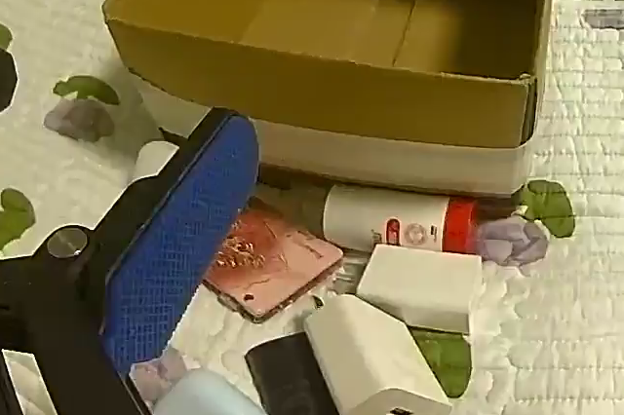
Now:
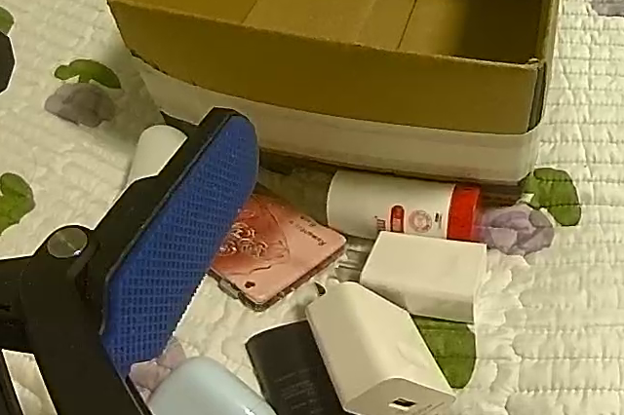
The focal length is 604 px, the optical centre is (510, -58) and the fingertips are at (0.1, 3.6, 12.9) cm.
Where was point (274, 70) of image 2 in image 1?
[269, 87]
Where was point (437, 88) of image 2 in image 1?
[431, 103]
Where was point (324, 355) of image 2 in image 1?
[322, 366]
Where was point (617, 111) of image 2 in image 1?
[610, 123]
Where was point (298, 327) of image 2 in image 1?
[297, 339]
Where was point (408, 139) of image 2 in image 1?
[402, 154]
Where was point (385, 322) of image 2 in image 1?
[382, 334]
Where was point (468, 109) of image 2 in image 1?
[461, 124]
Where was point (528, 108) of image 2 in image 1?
[521, 122]
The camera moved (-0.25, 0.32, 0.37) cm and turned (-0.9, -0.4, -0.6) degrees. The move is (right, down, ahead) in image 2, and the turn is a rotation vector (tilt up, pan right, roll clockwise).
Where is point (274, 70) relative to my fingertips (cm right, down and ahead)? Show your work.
Same point in image 1: (269, 87)
Lens distortion: too large to triangulate
Depth by eye ≈ 24.6 cm
Right of the camera ≈ -10.3 cm
Down from the camera ≈ 5.6 cm
From the fingertips = (right, down, depth) − fingertips = (-10.3, 5.6, 24.6) − (0.1, 3.6, 12.9) = (-10.4, 2.0, 11.7) cm
Would the fingertips close on that exact spot? no
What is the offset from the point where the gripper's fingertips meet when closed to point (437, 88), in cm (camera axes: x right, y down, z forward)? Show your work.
Same point in image 1: (431, 103)
Lens distortion: small
Corrected for the turn = (431, 103) rotated by (0.9, 0.4, 0.6) degrees = (434, 92)
Parallax in y = 92 − 88 = 4 px, too small to triangulate
Depth by eye ≈ 24.3 cm
Right of the camera = (x − centre x) × depth / focal length = (437 − 510) × 24.3 / 604 = -2.9 cm
Down from the camera = (y − centre y) × depth / focal length = (88 − (-58)) × 24.3 / 604 = 5.9 cm
From the fingertips = (right, down, depth) − fingertips = (-2.9, 5.9, 24.3) − (0.1, 3.6, 12.9) = (-3.0, 2.3, 11.4) cm
Would the fingertips close on that exact spot? no
